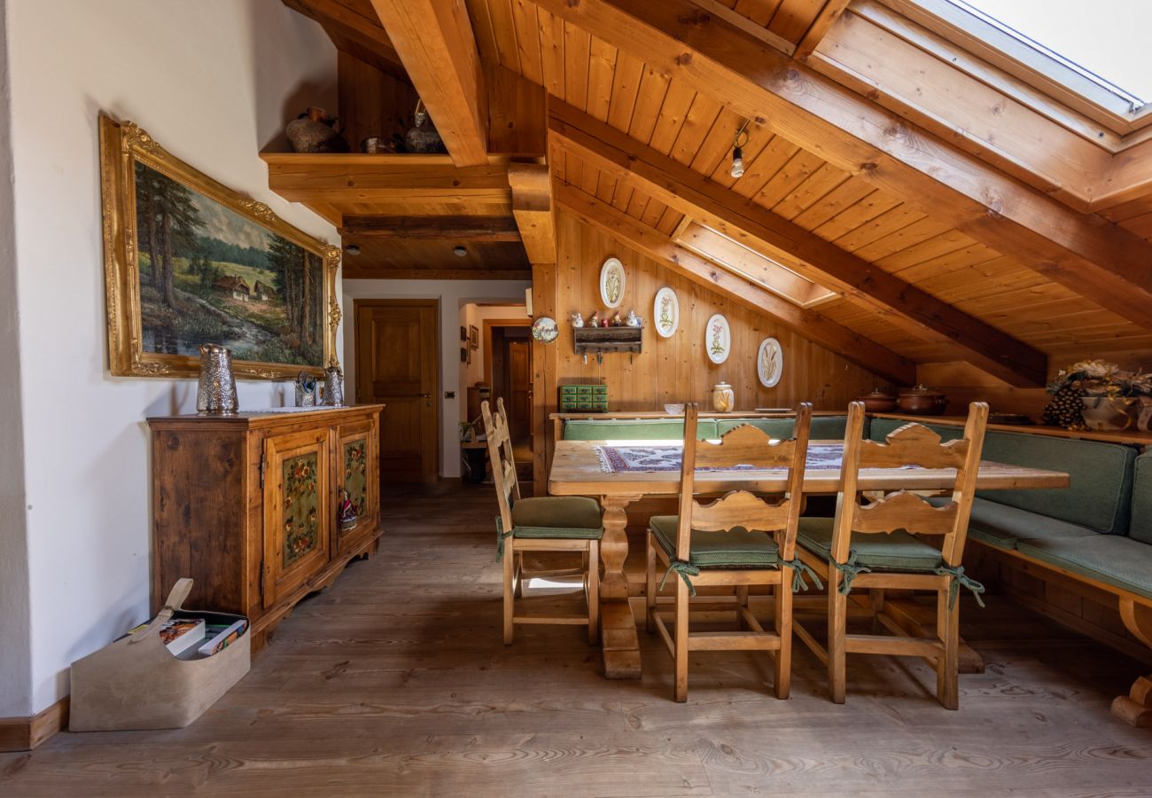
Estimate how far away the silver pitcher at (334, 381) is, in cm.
275.4
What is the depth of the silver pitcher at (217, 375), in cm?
184.9
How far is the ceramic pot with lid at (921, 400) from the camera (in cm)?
329.1
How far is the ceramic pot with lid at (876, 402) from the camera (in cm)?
352.9
